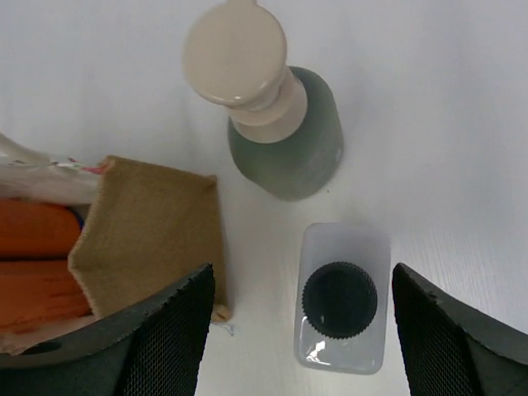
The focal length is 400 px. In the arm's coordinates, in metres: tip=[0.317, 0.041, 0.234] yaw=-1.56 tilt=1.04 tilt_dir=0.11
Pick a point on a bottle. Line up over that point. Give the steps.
Bottle: at (21, 229)
Going straight down, the gripper lands at: (317, 271)
Error right in the picture ≈ -0.259 m
Error up in the picture ≈ 0.036 m
Picture right, in the arm's axes = (cos(yaw), sin(yaw)) = (cos(-1.56), sin(-1.56)) = (0.011, -1.000)
Picture up, in the arm's axes = (-sin(yaw), cos(yaw)) = (1.000, 0.011)
Move = error right × picture right + error up × picture up = -0.259 × (0.011, -1.000) + 0.036 × (1.000, 0.011) = (0.033, 0.259) m
Goal = tip + move = (0.317, 0.041) + (0.033, 0.259) = (0.350, 0.300) m
Length of the move = √(0.033² + 0.259²) = 0.261 m
Lined up before moving (within 0.02 m)? 0.261 ≥ 0.02, so no
